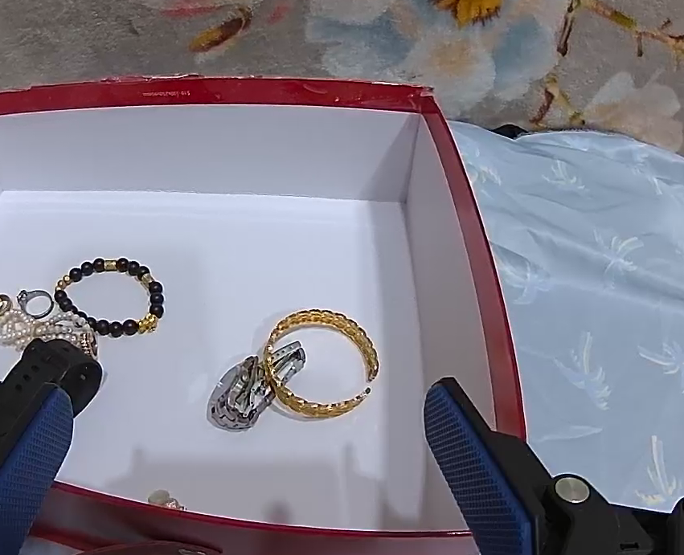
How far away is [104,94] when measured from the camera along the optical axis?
27.4 centimetres

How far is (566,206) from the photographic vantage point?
1.150 ft

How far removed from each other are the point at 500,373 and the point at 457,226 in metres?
0.08

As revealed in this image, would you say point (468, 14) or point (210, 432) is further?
point (468, 14)

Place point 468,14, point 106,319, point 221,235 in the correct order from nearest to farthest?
point 106,319
point 221,235
point 468,14

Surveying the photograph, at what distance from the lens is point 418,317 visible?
277mm

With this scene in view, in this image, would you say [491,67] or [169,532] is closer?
[169,532]

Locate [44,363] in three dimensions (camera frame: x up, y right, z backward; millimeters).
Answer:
(-41, -133, -195)

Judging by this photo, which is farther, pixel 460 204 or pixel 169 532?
pixel 460 204

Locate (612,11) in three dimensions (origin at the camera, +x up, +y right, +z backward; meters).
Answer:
(0.214, 0.238, -0.331)

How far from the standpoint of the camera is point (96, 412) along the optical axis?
0.719 ft

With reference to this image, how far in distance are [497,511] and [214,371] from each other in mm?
189

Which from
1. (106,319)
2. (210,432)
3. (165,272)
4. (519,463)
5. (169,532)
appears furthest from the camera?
(165,272)

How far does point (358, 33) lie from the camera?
359 millimetres

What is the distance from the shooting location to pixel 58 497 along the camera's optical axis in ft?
0.39

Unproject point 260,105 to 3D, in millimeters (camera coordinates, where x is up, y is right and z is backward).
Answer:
(103, -47, -284)

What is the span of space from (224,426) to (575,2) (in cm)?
39.8

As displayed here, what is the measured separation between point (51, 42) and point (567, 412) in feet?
1.52

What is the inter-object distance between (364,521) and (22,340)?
0.20 metres

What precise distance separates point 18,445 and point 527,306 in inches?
11.68

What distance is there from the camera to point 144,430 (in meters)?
0.22

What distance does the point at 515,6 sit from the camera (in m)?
0.34

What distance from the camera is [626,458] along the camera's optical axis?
0.24 m
